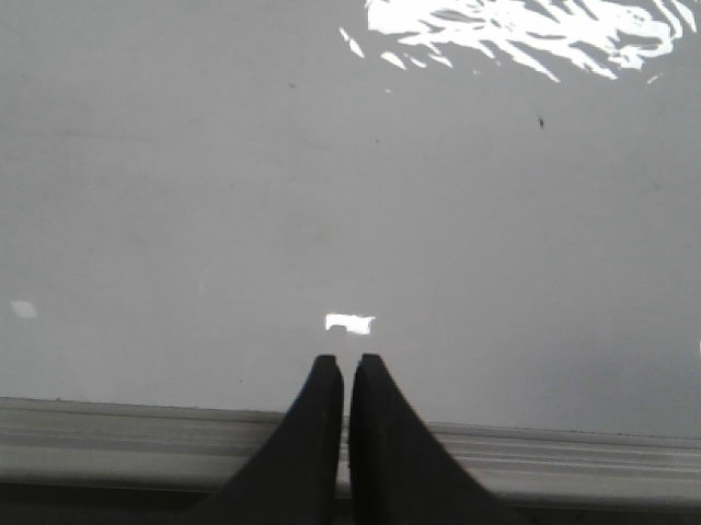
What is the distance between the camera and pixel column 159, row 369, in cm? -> Around 15.0 centimetres.
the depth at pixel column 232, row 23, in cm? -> The camera is 15.5 centimetres from pixel column 232, row 23.
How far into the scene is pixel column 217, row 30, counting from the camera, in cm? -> It's 15.4 centimetres away.
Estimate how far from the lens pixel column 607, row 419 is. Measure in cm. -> 16.1 centimetres or so.
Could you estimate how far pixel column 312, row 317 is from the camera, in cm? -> Pixel column 312, row 317 sits about 15.4 centimetres away.
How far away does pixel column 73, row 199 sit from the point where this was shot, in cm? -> Close to 14.9 centimetres.
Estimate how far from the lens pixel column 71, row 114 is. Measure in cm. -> Roughly 15.0 centimetres.
